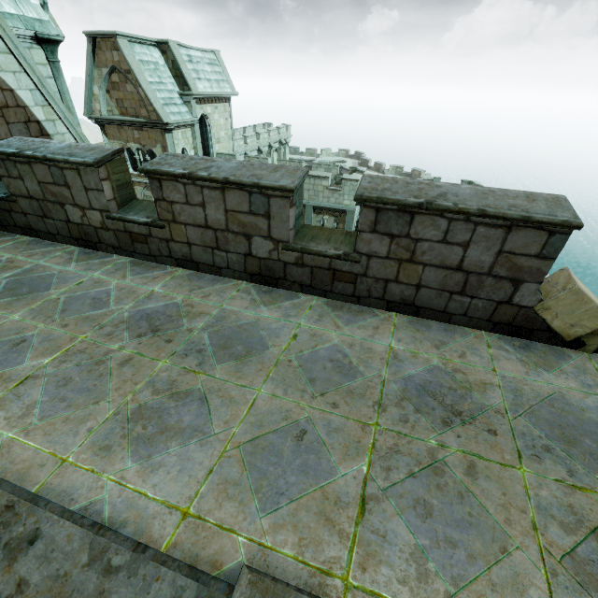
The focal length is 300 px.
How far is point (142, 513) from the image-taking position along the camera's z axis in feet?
7.41

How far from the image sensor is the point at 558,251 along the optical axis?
3.38m

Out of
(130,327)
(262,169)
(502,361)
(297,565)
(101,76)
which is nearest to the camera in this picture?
(297,565)

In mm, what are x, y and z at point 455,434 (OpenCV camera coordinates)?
(1509, 1302, 2883)

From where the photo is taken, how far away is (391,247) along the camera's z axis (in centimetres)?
391

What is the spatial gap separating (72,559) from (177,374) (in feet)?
5.37

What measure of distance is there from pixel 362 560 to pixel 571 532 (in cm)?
163

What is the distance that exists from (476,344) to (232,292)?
3.53 metres

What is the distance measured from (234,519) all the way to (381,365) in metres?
2.15

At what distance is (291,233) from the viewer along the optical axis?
4.27 m

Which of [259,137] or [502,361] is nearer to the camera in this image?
[502,361]

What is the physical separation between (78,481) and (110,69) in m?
25.2

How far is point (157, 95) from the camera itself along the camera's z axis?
770 inches

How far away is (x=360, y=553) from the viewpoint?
83.2 inches

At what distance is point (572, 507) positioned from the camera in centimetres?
240

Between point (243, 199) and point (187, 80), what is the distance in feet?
74.5

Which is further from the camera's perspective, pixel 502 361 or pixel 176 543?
pixel 502 361

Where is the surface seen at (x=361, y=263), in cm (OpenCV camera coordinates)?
(87, -50, 417)

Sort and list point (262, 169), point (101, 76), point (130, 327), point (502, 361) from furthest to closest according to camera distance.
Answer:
point (101, 76) > point (262, 169) > point (130, 327) > point (502, 361)

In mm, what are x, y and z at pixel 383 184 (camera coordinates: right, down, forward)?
(1083, -1465, 3828)

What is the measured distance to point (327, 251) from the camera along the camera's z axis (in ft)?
13.8

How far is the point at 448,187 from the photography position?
3.74 m

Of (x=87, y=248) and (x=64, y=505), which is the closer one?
(x=64, y=505)
